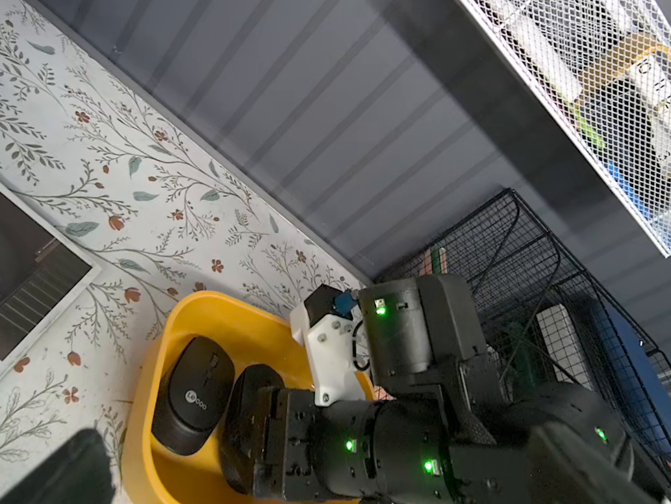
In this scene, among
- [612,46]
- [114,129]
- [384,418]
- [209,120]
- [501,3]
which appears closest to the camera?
[384,418]

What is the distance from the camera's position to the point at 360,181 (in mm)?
637

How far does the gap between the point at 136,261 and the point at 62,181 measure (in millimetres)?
101

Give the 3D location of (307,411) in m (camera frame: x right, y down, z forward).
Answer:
(-0.021, 0.107, 0.332)

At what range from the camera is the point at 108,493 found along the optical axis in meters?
0.10

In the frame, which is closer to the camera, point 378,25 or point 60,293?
point 60,293

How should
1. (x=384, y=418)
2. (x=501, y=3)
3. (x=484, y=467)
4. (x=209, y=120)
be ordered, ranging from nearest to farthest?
(x=484, y=467) < (x=384, y=418) < (x=501, y=3) < (x=209, y=120)

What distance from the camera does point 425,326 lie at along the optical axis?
28.4 cm

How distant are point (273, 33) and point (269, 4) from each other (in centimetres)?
3.2

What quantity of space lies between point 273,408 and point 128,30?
0.48 meters

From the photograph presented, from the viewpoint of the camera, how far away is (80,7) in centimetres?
51.8

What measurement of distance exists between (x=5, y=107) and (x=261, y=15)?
28.9 cm

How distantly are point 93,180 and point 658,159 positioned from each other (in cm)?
57.3

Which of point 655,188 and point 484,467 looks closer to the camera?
point 484,467

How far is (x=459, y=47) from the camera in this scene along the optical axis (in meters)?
0.50

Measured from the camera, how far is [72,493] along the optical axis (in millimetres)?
85

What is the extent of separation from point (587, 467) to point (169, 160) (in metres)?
0.52

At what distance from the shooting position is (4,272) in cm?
30.1

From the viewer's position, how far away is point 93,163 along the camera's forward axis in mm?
442

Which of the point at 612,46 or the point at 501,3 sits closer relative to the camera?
the point at 501,3

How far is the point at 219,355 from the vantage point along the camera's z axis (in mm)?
420

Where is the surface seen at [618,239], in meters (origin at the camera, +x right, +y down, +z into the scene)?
(0.403, -0.021, 0.648)

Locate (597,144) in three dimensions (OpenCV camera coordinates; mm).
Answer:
(259, -102, 439)
